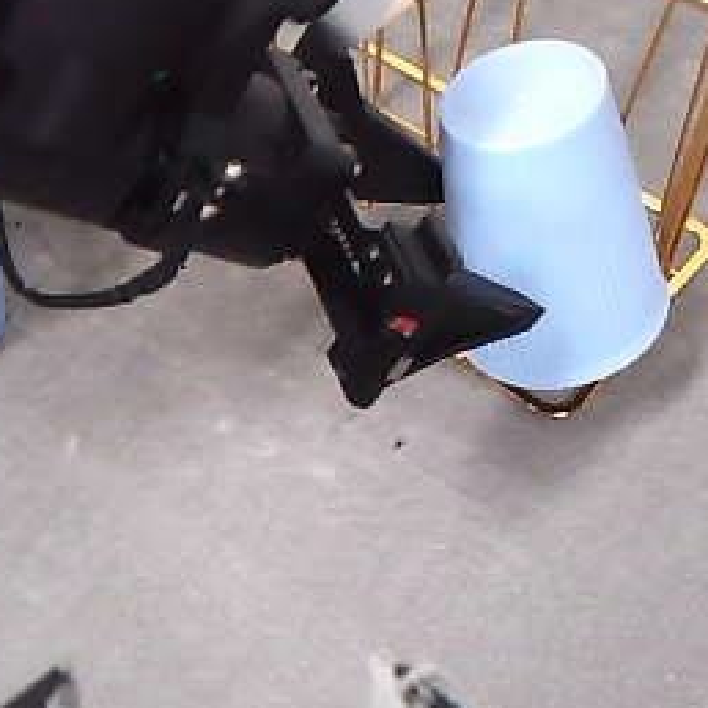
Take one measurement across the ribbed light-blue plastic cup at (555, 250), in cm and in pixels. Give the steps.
Actual span: about 12.3 cm
Edges: (519, 45), (579, 386)
Span in the image = sqrt((579 - 519)^2 + (386 - 45)^2) = 346 px
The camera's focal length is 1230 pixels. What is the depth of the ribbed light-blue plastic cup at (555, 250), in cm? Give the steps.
Distance from the camera = focal length * actual span / span in the image = 1230 * 12.3 / 346 = 43.7 cm
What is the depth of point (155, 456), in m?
0.519
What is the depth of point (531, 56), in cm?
41.3
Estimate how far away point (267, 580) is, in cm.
48.9
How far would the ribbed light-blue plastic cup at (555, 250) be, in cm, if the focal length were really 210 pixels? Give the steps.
Distance from the camera = focal length * actual span / span in the image = 210 * 12.3 / 346 = 7.5 cm
